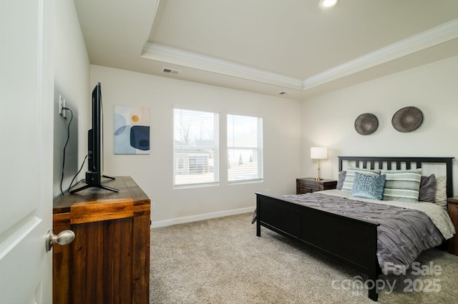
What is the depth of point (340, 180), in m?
4.098
